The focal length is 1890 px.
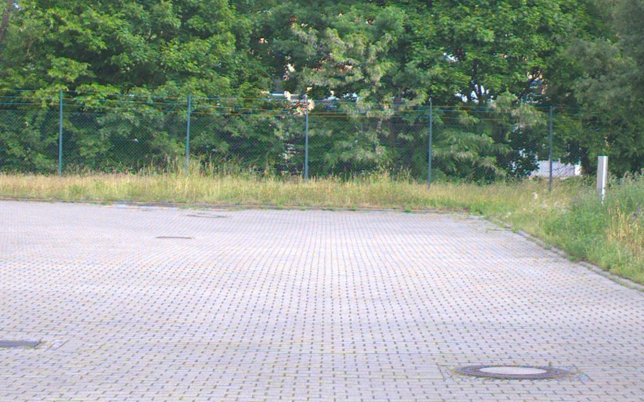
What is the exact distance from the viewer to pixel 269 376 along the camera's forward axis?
1259cm

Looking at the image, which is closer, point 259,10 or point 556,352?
point 556,352

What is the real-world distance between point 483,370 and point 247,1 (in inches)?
1891

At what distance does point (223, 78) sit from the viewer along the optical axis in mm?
58802

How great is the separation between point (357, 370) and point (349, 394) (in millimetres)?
1176

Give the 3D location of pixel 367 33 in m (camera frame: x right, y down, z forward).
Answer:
(1.35, -5.01, 56.77)

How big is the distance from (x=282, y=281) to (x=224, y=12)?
38770 mm

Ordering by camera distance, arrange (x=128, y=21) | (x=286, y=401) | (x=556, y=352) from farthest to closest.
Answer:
(x=128, y=21) > (x=556, y=352) > (x=286, y=401)

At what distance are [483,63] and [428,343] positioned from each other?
142 feet

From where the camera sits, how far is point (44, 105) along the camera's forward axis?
58.3 meters

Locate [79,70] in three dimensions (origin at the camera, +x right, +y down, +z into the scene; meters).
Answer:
(-7.38, -3.96, 57.32)

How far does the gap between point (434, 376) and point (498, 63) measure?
52.7m

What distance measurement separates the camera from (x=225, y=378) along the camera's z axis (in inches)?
494

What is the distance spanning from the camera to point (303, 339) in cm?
1525

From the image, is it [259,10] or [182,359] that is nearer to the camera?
[182,359]

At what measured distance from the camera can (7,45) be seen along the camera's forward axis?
60.7m

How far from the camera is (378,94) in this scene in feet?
186

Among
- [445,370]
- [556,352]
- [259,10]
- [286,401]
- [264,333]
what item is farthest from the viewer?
[259,10]

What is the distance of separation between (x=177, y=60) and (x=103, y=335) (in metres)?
44.3

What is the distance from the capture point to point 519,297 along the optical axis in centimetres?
1910

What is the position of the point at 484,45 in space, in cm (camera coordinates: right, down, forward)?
(495, -471, 5744)

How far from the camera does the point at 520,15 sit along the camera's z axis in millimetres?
57215

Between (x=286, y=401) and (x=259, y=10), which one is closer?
(x=286, y=401)
